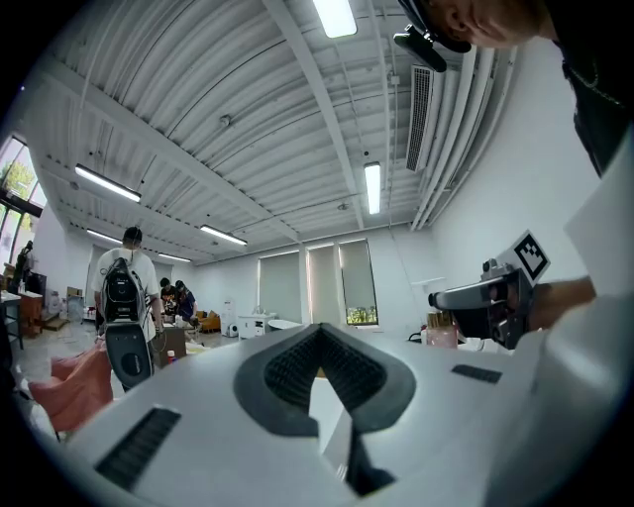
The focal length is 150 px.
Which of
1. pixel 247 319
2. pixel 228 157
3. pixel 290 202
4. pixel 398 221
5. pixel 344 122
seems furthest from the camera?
pixel 247 319

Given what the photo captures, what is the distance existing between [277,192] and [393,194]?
2.076 metres

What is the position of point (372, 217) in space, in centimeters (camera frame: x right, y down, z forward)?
(128.6, -84.2, 335.4)

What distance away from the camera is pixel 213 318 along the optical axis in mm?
4425

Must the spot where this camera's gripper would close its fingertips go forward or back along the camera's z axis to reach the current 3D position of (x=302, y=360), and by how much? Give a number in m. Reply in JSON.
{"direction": "back", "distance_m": 0.031}

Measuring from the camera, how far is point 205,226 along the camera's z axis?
8.037 ft

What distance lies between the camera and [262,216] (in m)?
2.695

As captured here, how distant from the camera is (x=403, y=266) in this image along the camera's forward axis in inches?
125.53

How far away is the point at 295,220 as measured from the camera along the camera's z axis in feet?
10.844

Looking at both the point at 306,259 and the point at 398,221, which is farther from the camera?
the point at 306,259

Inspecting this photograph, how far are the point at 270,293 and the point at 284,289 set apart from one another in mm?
492

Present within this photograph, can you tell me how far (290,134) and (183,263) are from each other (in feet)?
17.943

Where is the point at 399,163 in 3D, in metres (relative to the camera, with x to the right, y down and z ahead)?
(1.161, -1.275, 1.796)

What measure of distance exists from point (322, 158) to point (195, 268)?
5.849 m

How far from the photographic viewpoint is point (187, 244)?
3.755 meters

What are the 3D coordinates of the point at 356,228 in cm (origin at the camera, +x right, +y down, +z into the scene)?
(90.7, -59.7, 350.1)

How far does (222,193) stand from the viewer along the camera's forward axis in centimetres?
188.1

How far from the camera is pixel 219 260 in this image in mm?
4865

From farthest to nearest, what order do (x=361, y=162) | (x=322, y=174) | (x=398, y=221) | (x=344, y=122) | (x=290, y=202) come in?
(x=398, y=221), (x=290, y=202), (x=322, y=174), (x=361, y=162), (x=344, y=122)

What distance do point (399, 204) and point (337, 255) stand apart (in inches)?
76.27

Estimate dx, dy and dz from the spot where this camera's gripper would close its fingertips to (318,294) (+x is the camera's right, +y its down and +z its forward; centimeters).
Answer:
(-0.3, 103.0, 369.5)

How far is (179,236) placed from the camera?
3.212 metres

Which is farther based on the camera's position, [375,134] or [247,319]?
[247,319]

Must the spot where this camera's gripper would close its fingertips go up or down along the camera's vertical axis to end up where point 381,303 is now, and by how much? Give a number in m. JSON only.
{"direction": "down", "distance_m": 1.114}

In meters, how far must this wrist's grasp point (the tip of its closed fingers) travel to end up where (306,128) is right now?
1.833

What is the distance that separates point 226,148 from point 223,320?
16.307ft

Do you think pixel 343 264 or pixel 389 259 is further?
pixel 343 264
